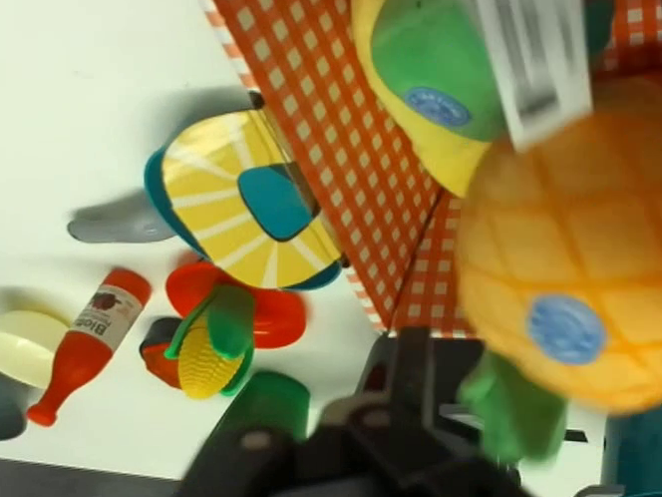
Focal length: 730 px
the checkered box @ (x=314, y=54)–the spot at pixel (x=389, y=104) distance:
3.7 cm
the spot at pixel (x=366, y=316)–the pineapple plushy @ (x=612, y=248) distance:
34.0 cm
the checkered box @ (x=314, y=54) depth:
26.0 cm
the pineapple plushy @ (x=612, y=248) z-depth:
17.2 cm
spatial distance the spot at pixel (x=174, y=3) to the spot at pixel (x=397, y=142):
13.0 cm
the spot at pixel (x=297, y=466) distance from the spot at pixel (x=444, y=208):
24.3 cm
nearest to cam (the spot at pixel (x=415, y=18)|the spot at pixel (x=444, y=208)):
the spot at pixel (x=415, y=18)
